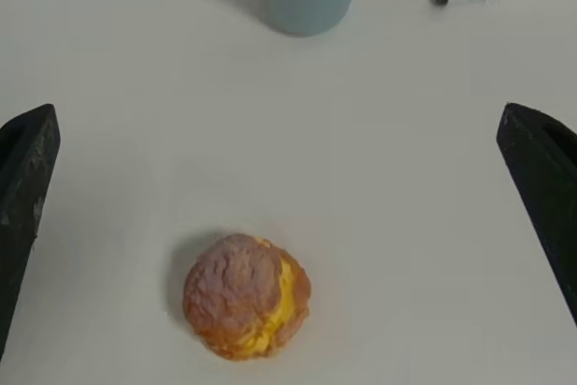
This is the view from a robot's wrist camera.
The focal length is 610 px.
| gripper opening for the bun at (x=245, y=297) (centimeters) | 7.2 |
